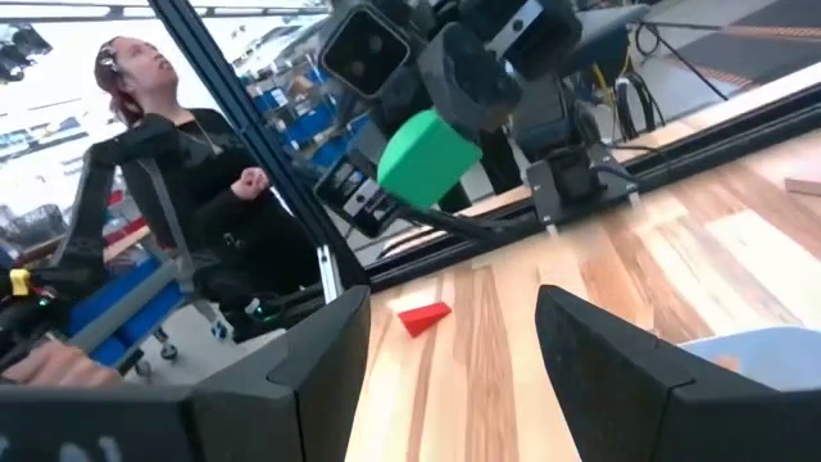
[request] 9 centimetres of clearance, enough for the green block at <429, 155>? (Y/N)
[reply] Y.
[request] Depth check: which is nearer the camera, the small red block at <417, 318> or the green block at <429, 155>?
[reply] The green block.
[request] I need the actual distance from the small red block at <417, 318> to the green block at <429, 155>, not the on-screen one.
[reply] 35.8 centimetres.
